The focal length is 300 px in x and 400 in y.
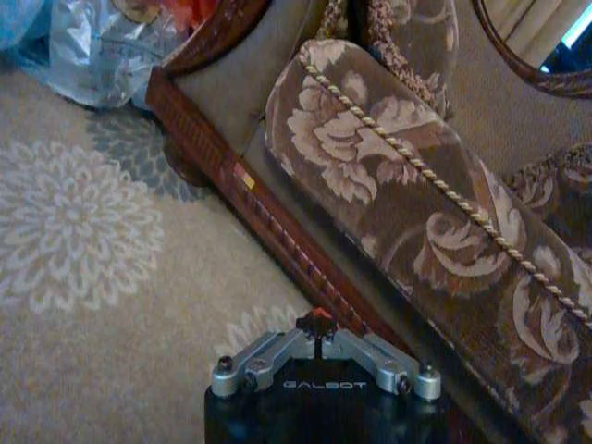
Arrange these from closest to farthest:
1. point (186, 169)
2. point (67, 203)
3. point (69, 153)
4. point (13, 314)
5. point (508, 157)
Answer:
point (13, 314)
point (67, 203)
point (69, 153)
point (186, 169)
point (508, 157)

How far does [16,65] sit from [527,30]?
2105mm

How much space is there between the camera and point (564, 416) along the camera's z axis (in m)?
0.50

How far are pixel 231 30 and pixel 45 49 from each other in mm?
446

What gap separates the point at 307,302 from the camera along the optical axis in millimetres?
783

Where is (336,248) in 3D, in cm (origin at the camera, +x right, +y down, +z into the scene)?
(8.1, 4.0, 67.5)

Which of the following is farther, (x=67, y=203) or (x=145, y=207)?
(x=145, y=207)

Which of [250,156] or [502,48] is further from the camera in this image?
[502,48]

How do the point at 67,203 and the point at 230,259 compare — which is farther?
the point at 230,259

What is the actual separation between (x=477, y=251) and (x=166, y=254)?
1.968ft

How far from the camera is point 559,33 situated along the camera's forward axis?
60.72 inches

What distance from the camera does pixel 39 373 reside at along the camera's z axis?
41.8cm

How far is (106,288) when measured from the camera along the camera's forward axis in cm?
53.4

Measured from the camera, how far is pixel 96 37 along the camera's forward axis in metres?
0.68

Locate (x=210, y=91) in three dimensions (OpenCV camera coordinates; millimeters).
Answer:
(-202, -226, 680)

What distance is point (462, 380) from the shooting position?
0.64 meters

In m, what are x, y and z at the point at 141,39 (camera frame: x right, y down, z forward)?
(-0.387, -0.340, 0.734)

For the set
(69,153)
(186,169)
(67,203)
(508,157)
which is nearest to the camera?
(67,203)

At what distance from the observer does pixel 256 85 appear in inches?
24.90

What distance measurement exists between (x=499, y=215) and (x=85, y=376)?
2.229 ft

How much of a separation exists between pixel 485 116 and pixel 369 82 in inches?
34.54

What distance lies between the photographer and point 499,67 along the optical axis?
1182 millimetres

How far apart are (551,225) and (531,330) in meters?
0.64
